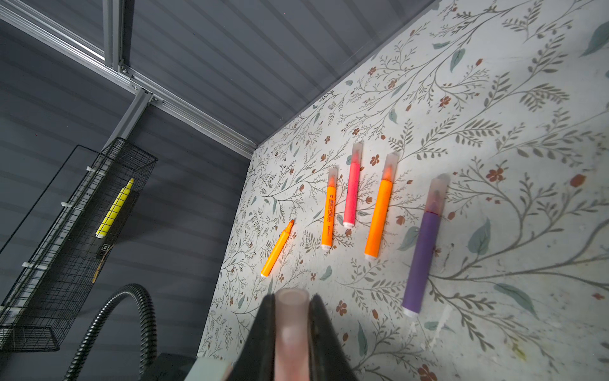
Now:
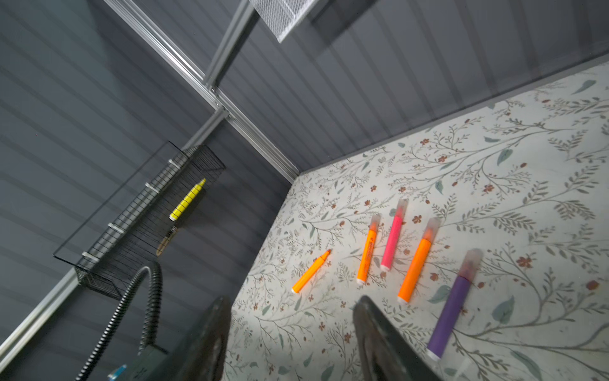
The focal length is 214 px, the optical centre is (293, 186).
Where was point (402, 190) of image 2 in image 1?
[355, 132]
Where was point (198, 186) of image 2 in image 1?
[125, 189]
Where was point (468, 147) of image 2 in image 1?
[417, 62]
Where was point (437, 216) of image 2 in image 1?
[395, 150]
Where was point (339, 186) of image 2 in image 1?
[294, 148]
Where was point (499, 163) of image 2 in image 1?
[452, 69]
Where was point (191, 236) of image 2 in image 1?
[143, 246]
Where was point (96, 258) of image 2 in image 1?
[18, 308]
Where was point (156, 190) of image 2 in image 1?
[79, 207]
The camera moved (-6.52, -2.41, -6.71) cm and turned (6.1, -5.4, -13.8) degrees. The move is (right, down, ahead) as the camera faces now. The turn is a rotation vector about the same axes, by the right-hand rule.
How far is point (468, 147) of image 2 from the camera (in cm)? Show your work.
Match in image 1: (417, 62)
Lens distortion: small, but non-square pixels can throw off triangulation
Depth ≈ 38.9 cm
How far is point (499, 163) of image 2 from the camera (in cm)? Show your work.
Match in image 1: (452, 69)
Lens distortion: small, but non-square pixels can throw off triangulation
Depth ≈ 33.3 cm
